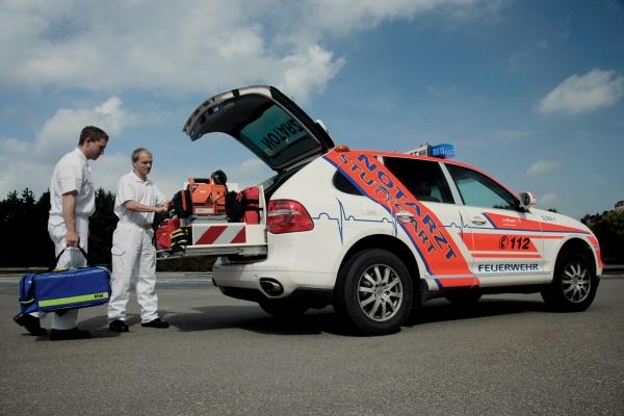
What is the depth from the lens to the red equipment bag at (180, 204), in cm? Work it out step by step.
Opposite edges: (181, 190), (181, 218)
True size across the line of sight ≈ 25.9 cm
Apparent size = 218 − 190 = 28 px
Focal length ≈ 530 px
Depth = focal length × true size ÷ apparent size = 530 × 25.9 ÷ 28 = 490.2 cm
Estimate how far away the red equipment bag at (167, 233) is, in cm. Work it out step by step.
Opposite edges: (172, 217), (159, 249)
True size across the line of sight ≈ 34.0 cm
Apparent size = √((172 − 159)² + (249 − 217)²) = 35 px
Depth = focal length × true size ÷ apparent size = 530 × 34.0 ÷ 35 = 514.9 cm
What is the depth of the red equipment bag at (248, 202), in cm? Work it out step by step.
Opposite edges: (249, 186), (249, 224)
True size across the line of sight ≈ 34.7 cm
Apparent size = 224 − 186 = 38 px
Depth = focal length × true size ÷ apparent size = 530 × 34.7 ÷ 38 = 484.0 cm
